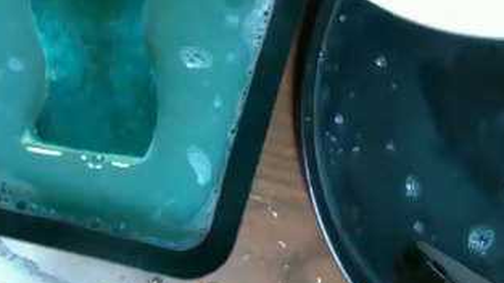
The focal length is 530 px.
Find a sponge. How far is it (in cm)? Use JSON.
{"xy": [94, 41], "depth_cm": 29.6}
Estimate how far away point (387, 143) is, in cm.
33.8
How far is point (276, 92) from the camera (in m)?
0.322
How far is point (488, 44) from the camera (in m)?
0.353
